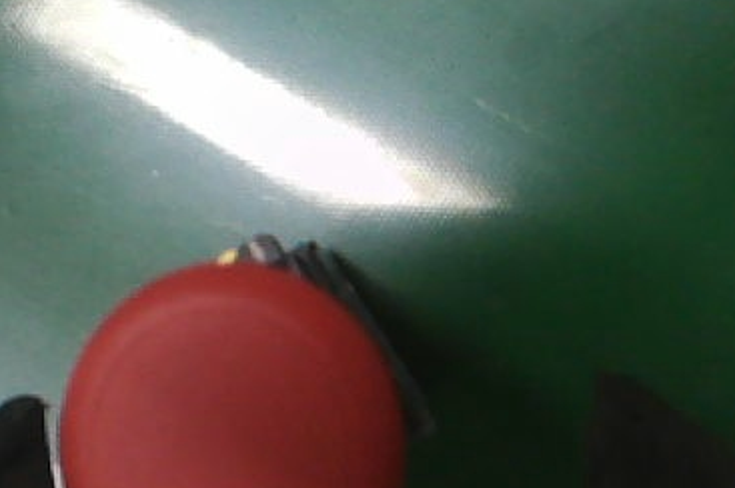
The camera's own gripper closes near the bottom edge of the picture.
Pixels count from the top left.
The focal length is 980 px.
What is the two-direction offset between the gripper axis and the red button located at (x=233, y=429), in millimeters? Just the number. Positive means right and down. [-11, -13]
